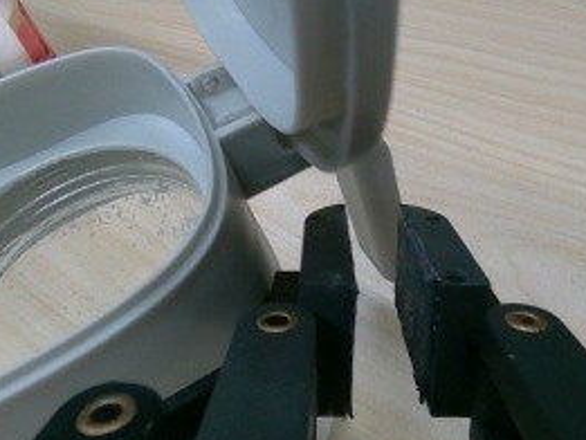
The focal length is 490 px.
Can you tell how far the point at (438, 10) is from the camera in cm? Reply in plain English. 27.7 cm from the camera.
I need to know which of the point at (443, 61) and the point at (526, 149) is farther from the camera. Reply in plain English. The farther one is the point at (443, 61).
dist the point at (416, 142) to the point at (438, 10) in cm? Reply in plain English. Roughly 11.1 cm.
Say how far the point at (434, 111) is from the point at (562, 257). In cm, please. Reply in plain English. 9.2 cm
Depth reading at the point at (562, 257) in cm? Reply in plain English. I'd say 16.6 cm.
